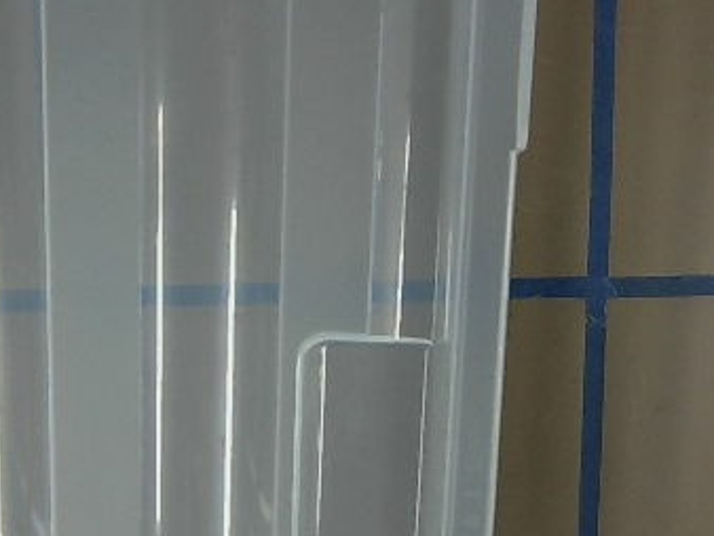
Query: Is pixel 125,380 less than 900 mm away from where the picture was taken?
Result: Yes.
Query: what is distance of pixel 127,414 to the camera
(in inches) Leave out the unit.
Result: 18.0
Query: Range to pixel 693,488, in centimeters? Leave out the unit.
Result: 47.5
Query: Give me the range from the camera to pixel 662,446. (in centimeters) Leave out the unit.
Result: 47.1
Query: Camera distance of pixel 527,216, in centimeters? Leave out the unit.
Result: 44.9
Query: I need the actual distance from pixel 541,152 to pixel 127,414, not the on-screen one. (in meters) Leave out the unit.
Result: 0.226
